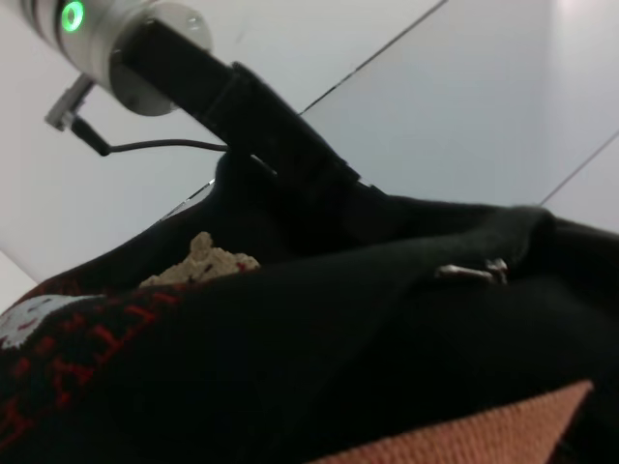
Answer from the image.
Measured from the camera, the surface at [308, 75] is 0.870 metres away.
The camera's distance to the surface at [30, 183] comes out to 0.735 metres.
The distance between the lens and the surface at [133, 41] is 0.225 metres.
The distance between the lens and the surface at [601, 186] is 0.693 metres.
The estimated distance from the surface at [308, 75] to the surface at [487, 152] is 0.289 metres.
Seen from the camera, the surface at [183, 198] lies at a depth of 0.863 metres.
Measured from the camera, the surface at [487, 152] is 0.759 metres away.
